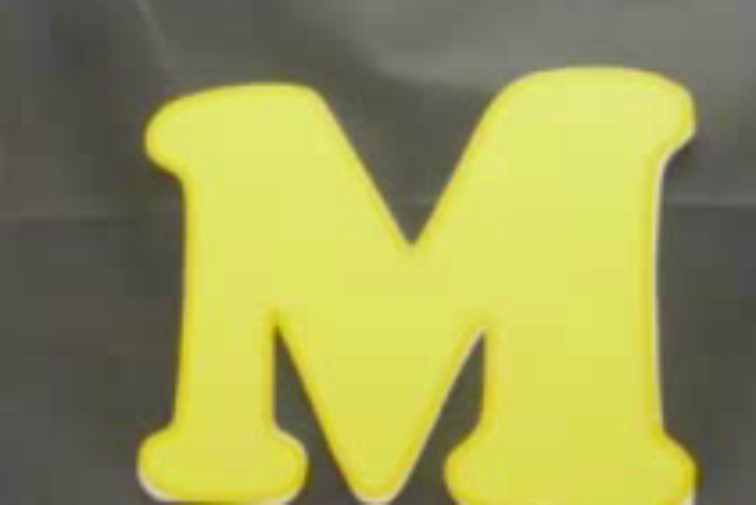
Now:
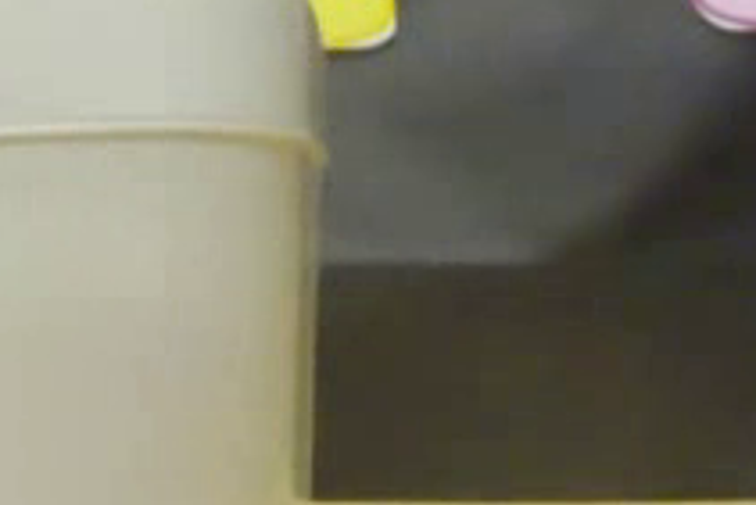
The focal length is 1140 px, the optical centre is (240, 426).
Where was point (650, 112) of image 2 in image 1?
out of view
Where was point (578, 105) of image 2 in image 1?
out of view
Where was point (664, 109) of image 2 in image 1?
out of view
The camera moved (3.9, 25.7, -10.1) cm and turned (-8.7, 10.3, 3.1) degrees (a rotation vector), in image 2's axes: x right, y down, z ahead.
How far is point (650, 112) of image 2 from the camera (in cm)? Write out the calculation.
Match in image 1: out of view, so can't triangulate
Estimated depth ~ 72.1 cm
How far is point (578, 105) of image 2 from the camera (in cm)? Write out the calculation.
Match in image 1: out of view, so can't triangulate
Estimated depth ~ 73.3 cm
